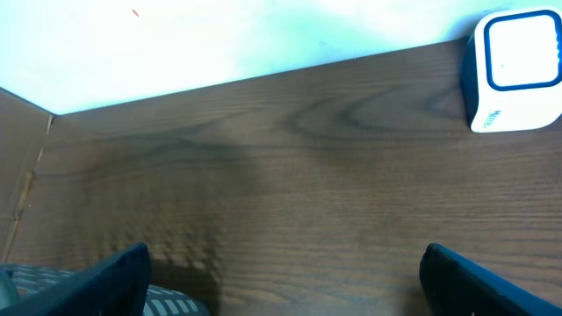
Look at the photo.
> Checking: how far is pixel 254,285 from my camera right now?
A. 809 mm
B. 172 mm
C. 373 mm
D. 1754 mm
C.
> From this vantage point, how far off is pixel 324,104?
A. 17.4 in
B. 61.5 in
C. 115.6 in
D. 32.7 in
A.
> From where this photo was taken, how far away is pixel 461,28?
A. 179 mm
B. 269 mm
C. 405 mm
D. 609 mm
C.
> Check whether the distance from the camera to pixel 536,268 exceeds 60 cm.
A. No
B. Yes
A.
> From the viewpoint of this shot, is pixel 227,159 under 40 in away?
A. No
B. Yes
B.
